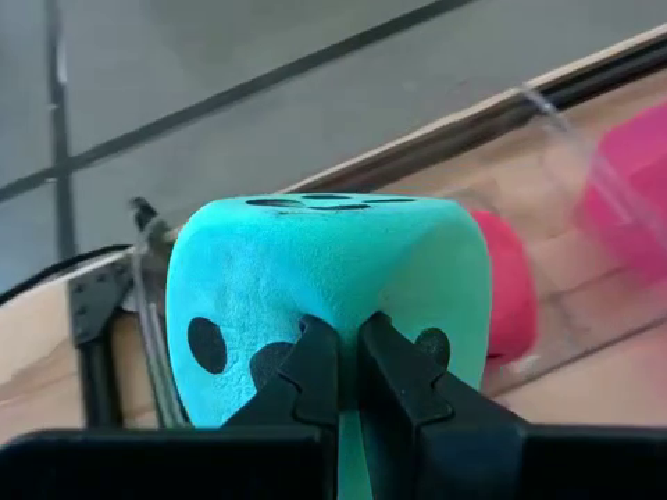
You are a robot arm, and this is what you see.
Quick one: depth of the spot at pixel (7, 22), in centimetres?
209.0 cm
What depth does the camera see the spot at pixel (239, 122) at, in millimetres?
1558 mm
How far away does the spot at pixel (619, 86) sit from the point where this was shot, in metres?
0.381 m
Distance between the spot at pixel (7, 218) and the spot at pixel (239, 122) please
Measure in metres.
0.916 m
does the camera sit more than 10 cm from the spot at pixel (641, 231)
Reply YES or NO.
YES
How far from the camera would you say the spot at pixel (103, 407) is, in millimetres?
310 mm
